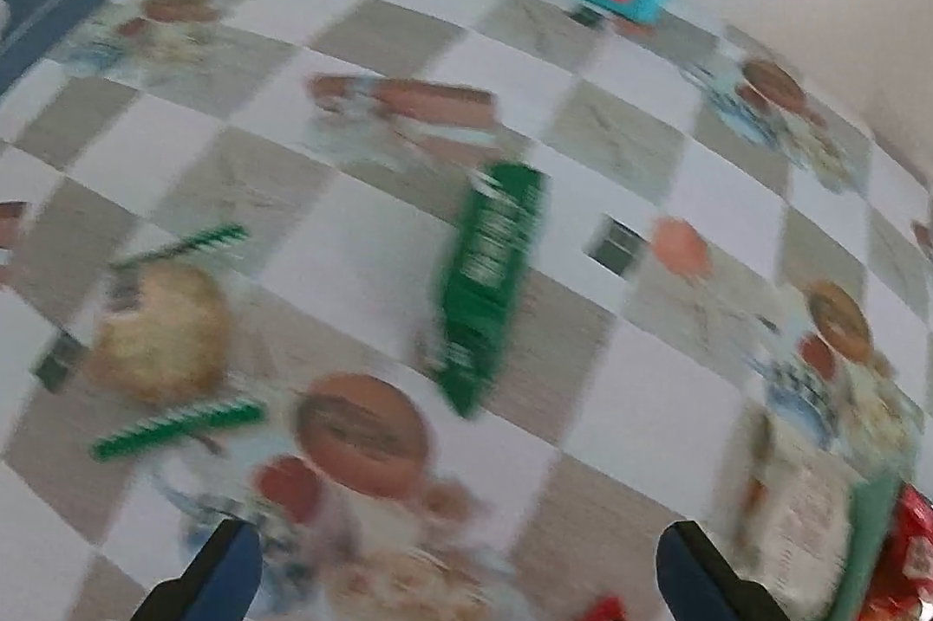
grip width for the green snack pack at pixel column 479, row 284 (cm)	2.4
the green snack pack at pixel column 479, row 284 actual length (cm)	8.7
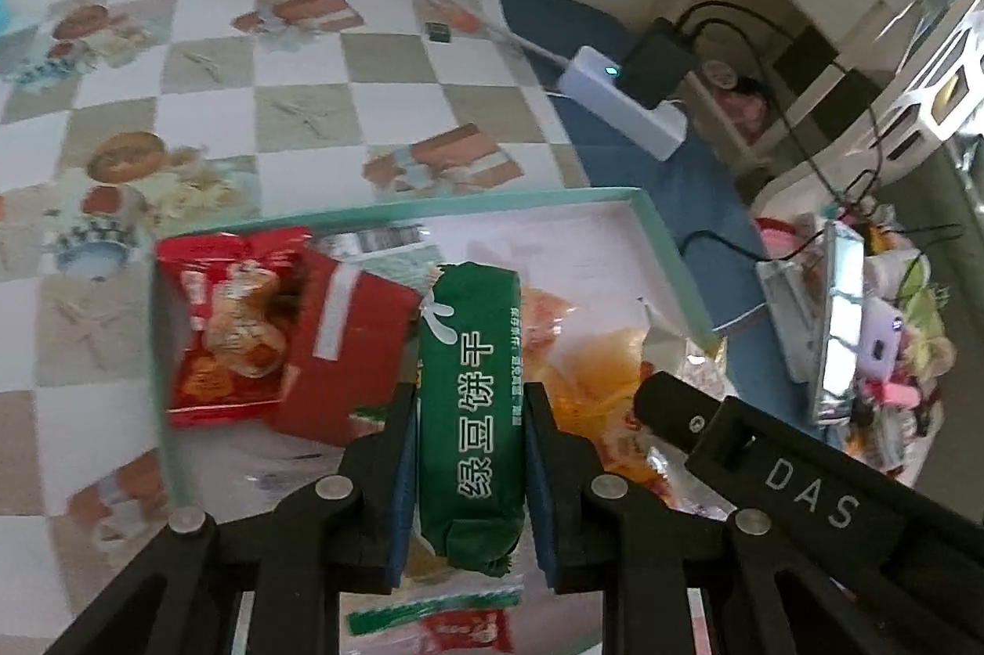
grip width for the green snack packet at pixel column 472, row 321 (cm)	2.3
